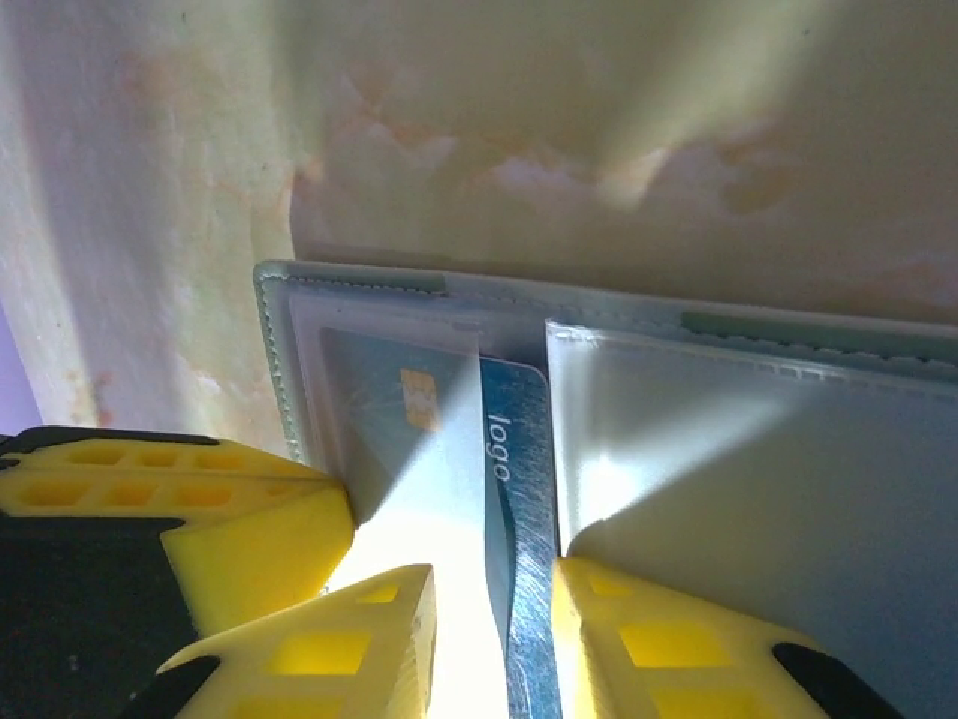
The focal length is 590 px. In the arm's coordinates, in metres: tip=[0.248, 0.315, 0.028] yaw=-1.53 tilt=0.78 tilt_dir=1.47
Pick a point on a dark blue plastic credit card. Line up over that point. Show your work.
Dark blue plastic credit card: pixel (517, 495)
Spot straight below the gripper: (505, 580)
Error right in the image ≈ 0.002 m
Error up in the image ≈ 0.015 m
Image right, in the arm's axes = (cos(yaw), sin(yaw)) = (cos(-1.53), sin(-1.53)) = (0.041, -0.999)
Image up, in the arm's axes = (-sin(yaw), cos(yaw)) = (0.999, 0.041)
Move = error right × image right + error up × image up = 0.002 × (0.041, -0.999) + 0.015 × (0.999, 0.041) = (0.015, -0.001) m
Goal = tip + move = (0.248, 0.315) + (0.015, -0.001) = (0.263, 0.314) m
Distance to move = √(0.015² + (-0.001)²) = 0.015 m
Already lined up (within 0.02 m)? 0.015 < 0.02, so yes
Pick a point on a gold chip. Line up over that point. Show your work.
Gold chip: pixel (419, 402)
Spot straight below the gripper: (505, 580)
Error right in the image ≈ -0.019 m
Error up in the image ≈ 0.026 m
Image right, in the arm's axes = (cos(yaw), sin(yaw)) = (cos(-1.53), sin(-1.53)) = (0.041, -0.999)
Image up, in the arm's axes = (-sin(yaw), cos(yaw)) = (0.999, 0.041)
Move = error right × image right + error up × image up = -0.019 × (0.041, -0.999) + 0.026 × (0.999, 0.041) = (0.025, 0.020) m
Goal = tip + move = (0.248, 0.315) + (0.025, 0.020) = (0.273, 0.335) m
Distance to move = √(0.025² + 0.020²) = 0.032 m
Already lined up (within 0.02 m)? 0.032 ≥ 0.02, so no
